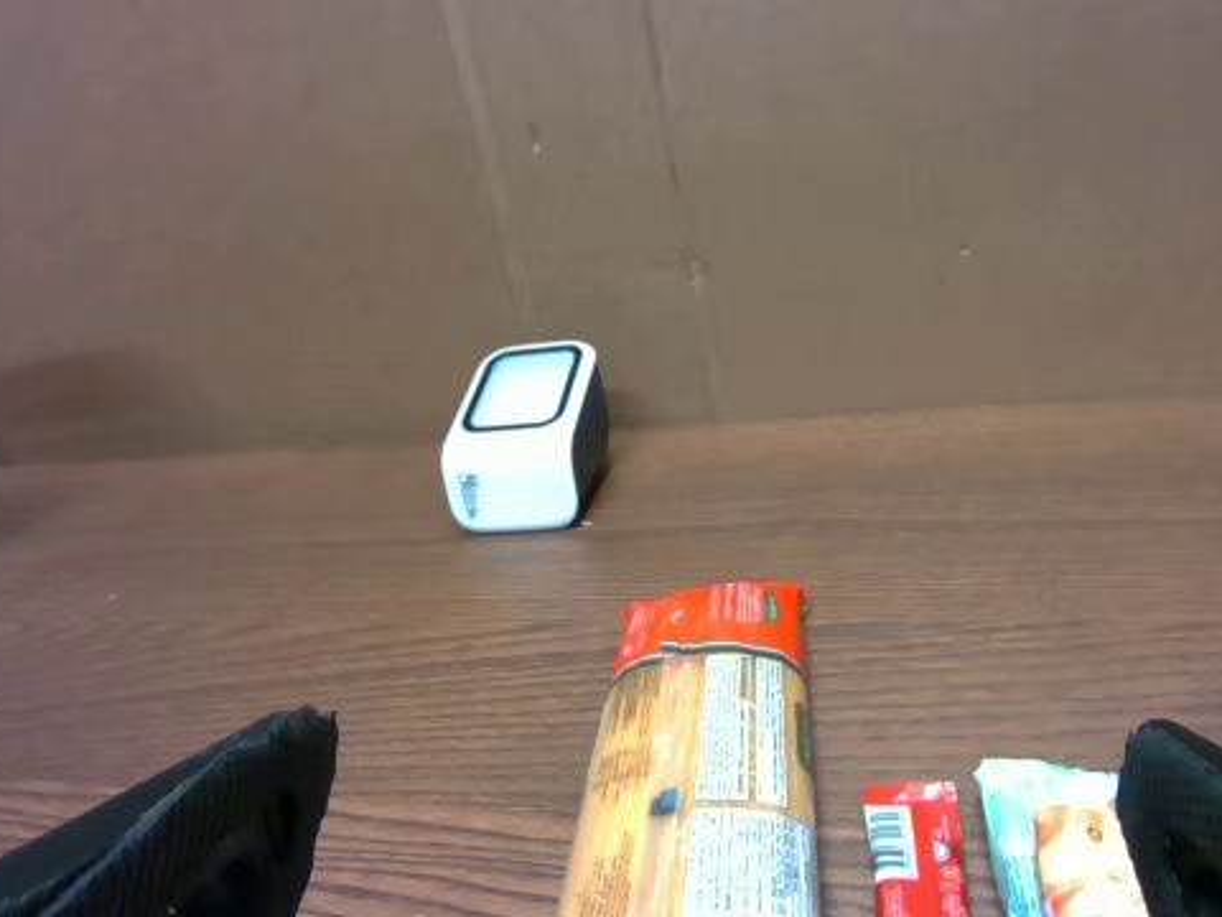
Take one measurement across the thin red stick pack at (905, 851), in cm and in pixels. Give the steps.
Actual span ≈ 3.1 cm
Edges: (870, 855), (961, 846)
Span in pixels = sqrt((961 - 870)^2 + (855 - 846)^2) = 91 px
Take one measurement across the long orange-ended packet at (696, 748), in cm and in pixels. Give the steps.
Actual span ≈ 8.5 cm
Edges: (594, 748), (813, 748)
Span in pixels = 813 - 594 = 219 px
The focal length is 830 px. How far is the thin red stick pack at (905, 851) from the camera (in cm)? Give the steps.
Depth = focal length * actual span / span in pixels = 830 * 3.1 / 91 = 28.3 cm
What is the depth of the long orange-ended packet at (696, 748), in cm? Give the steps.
Depth = focal length * actual span / span in pixels = 830 * 8.5 / 219 = 32.2 cm
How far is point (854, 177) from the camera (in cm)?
55.3
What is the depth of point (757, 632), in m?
0.36
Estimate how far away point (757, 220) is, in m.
0.58
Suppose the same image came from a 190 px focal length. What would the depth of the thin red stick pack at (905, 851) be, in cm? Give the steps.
Depth = focal length * actual span / span in pixels = 190 * 3.1 / 91 = 6.5 cm
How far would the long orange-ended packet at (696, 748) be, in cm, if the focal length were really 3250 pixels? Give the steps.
Depth = focal length * actual span / span in pixels = 3250 * 8.5 / 219 = 126.1 cm
